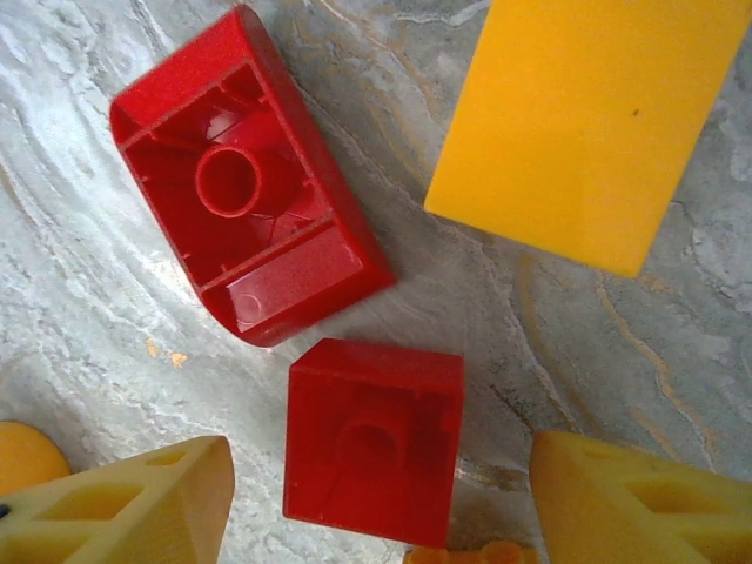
To aim at the small red lego seen at (374, 441), where should the TCP go, across and up or down? left 0.2 cm, up 0.7 cm
wrist view, how much up or down to line the jaws with the curved red lego seen at (248, 241)? up 4.0 cm
Alignment to the yellow lego seen at (588, 118), two components please: lateral and vertical. right 2.7 cm, up 6.6 cm
What is the depth value of the curved red lego seen at (248, 241)? 9.2 cm
Please say if the curved red lego seen at (248, 241) is on the left or right of the tool. left
